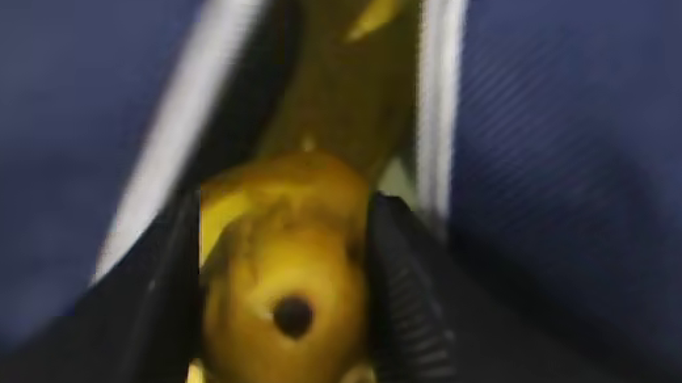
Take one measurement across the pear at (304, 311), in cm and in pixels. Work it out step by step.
True span: about 2.5 cm
Endpoints: (205, 311), (366, 311)
Span in the image = 366 - 205 = 161 px
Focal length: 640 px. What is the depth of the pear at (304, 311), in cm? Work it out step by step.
Depth = focal length * true span / span in the image = 640 * 2.5 / 161 = 9.9 cm
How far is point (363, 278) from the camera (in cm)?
10.5
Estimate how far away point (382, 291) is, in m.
0.102
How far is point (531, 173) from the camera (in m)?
0.097
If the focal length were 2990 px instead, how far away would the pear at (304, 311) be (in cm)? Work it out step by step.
Depth = focal length * true span / span in the image = 2990 * 2.5 / 161 = 46.4 cm
